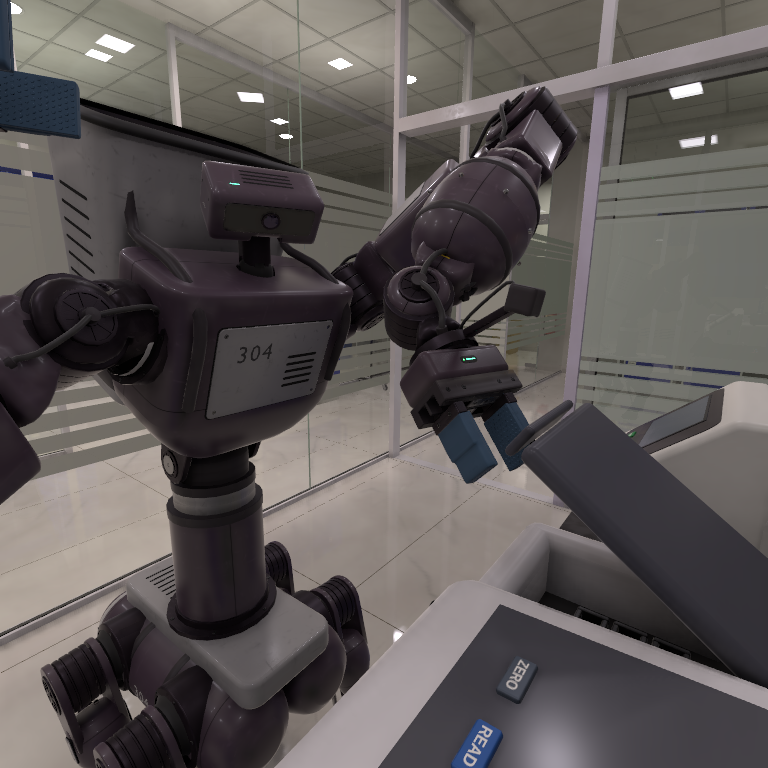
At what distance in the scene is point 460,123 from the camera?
8.297 ft

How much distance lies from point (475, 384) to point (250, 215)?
34.8cm

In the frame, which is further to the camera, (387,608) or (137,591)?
(387,608)

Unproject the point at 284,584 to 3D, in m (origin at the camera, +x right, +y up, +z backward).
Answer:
(-0.250, -0.505, -1.132)

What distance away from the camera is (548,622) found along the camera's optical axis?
0.296 meters

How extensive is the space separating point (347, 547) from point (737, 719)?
1979 mm

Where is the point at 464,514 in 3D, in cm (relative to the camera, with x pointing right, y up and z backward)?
(42.8, -69.4, -239.3)

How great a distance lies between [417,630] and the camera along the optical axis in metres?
0.297

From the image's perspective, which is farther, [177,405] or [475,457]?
[177,405]

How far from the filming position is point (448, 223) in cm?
45.5

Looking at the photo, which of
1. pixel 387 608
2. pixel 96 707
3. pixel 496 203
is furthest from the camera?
pixel 387 608

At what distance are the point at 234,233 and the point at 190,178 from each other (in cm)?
12.9

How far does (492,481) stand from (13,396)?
8.747 feet

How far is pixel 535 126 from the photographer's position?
54.7cm

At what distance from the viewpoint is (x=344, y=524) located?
7.476 feet

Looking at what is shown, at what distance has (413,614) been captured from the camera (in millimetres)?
1664

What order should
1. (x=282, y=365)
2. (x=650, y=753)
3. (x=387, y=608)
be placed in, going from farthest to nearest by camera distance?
(x=387, y=608)
(x=282, y=365)
(x=650, y=753)

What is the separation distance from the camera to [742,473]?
1.653 feet

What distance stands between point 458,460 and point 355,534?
1.929 metres

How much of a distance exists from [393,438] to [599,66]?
7.532ft

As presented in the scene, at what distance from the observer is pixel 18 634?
5.025 feet

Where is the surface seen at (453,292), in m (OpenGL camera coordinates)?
(0.069, 0.090, -0.444)

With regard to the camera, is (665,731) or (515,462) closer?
(665,731)
